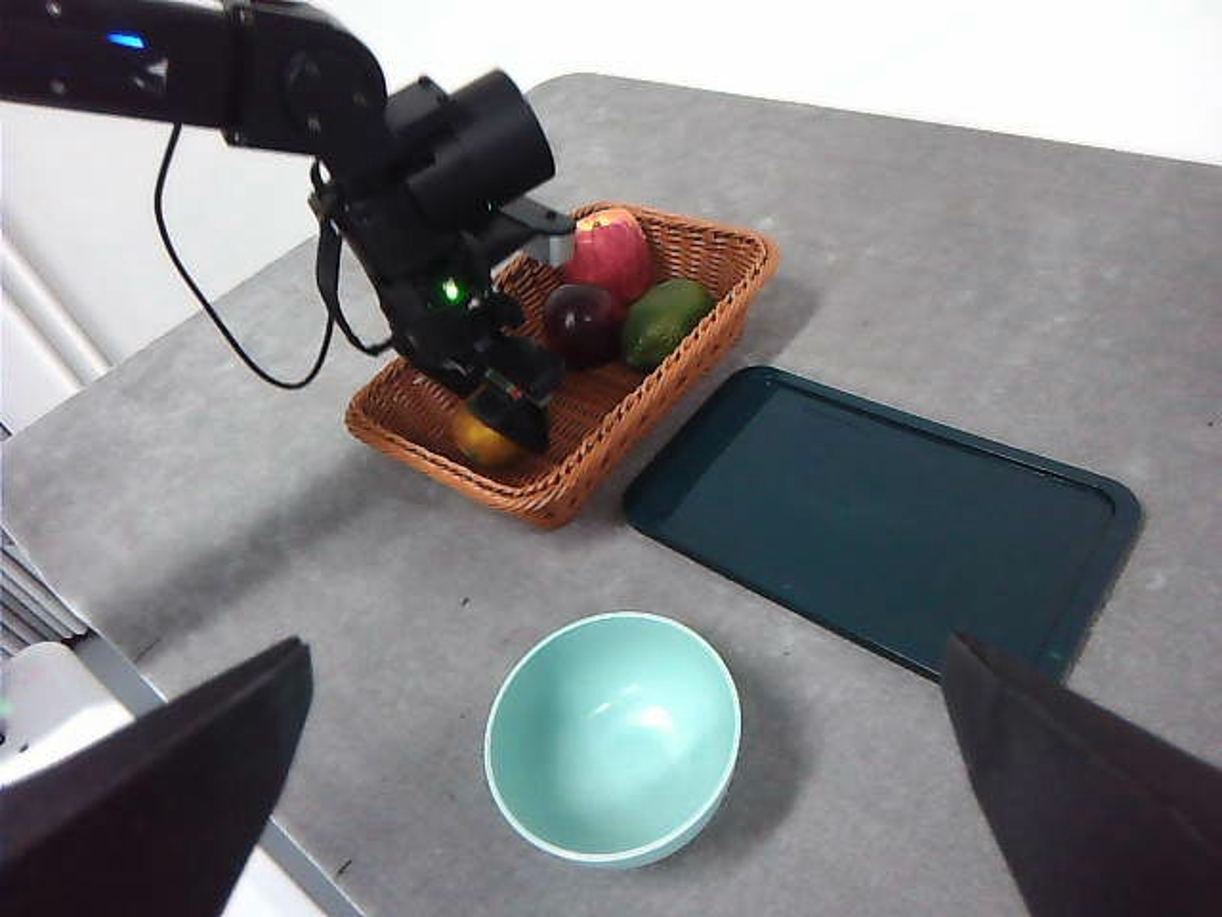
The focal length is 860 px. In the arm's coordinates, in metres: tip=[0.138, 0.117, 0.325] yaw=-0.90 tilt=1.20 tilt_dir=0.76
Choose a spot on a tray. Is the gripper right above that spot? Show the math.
Tray: at (879, 516)
Where the gripper would land: below the picture
Gap right in the picture ~ 0.085 m
Gap up in the picture ~ 0.278 m
Picture right, in the arm's axes = (cos(yaw), sin(yaw)) = (cos(-0.90), sin(-0.90)) = (0.622, -0.783)
Picture up, in the arm's axes = (-sin(yaw), cos(yaw)) = (0.783, 0.622)
Move = gap right * picture right + gap up * picture up = 0.085 * (0.622, -0.783) + 0.278 * (0.783, 0.622) = (0.271, 0.106) m
Goal = tip + move = (0.138, 0.117) + (0.271, 0.106) = (0.409, 0.223) m
Length of the move = sqrt(0.271**2 + 0.106**2) = 0.291 m
Lined up (within 0.02 m)? 0.291 >= 0.02, so no
